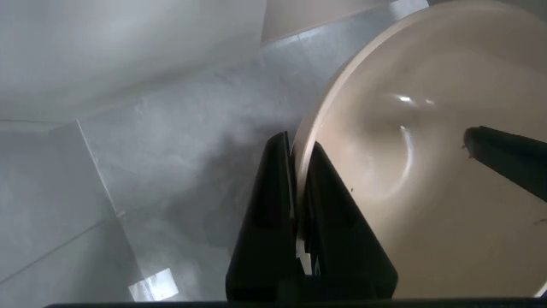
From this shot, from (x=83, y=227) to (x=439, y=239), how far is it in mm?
602

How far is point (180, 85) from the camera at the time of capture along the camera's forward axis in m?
0.619

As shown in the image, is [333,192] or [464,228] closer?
[333,192]

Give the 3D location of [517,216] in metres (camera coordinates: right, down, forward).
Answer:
(0.125, 0.030, 0.140)

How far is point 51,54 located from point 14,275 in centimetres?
31.2

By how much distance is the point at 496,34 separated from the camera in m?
0.108

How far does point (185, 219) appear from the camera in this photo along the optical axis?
2.204 feet

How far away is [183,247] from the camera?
2.246 feet

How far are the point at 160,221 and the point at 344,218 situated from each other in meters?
0.671

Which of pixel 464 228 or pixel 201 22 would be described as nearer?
pixel 464 228

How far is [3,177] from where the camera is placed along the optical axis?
1.312 feet

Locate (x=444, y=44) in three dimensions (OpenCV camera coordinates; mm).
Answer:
(74, -49, 118)

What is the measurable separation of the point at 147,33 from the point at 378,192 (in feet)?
0.928

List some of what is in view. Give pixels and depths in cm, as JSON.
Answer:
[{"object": "grey floor", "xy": [162, 179], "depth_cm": 64.8}]

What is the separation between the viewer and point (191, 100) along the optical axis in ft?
2.065

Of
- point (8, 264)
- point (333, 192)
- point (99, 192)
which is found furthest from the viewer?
point (99, 192)

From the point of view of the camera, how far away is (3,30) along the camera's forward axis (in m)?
0.206

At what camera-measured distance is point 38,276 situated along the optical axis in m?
0.402
